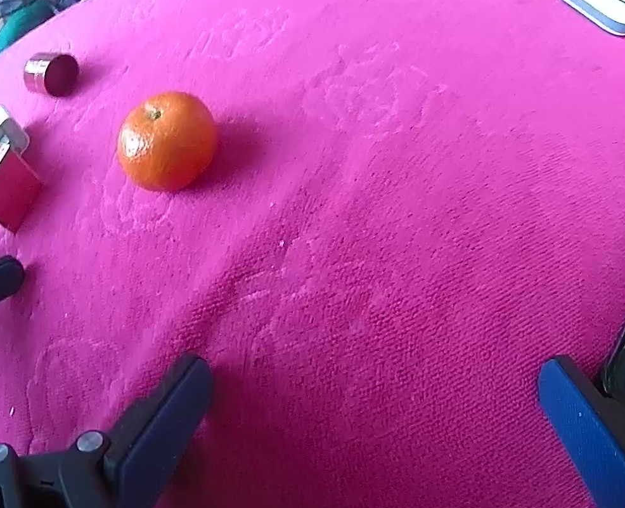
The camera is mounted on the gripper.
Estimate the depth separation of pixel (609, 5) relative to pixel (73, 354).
Depth difference is 3 cm.
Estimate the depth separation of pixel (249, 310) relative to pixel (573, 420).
Depth difference is 5 cm.
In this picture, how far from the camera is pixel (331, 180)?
Pixel (331, 180) sits about 14 cm away.
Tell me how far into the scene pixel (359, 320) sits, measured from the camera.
About 12 cm.
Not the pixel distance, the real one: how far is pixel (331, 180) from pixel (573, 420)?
Best guess: 11 cm.
